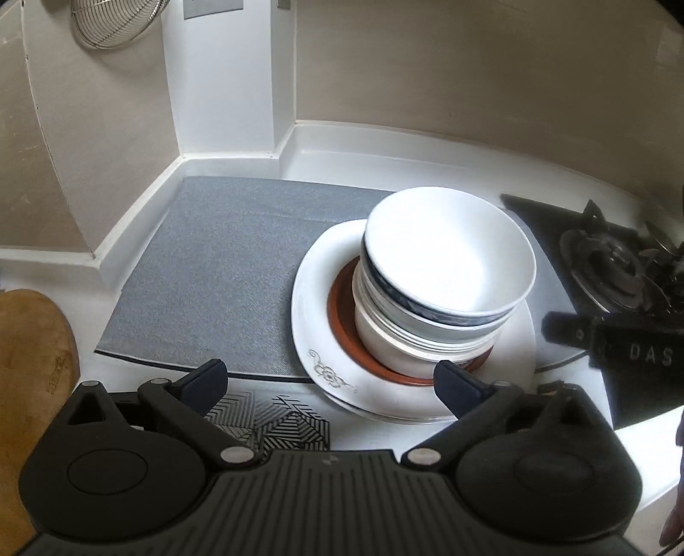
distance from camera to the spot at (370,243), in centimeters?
Looks like 18.2 centimeters.
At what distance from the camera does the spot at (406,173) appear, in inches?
Estimated at 18.8 inches.
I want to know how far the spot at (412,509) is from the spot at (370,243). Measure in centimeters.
Estimated: 15.2 centimeters.
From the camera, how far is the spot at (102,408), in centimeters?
Looks like 6.8 centimeters.
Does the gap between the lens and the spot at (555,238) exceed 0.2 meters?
Yes.
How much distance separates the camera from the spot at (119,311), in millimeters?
It's 257 millimeters away.
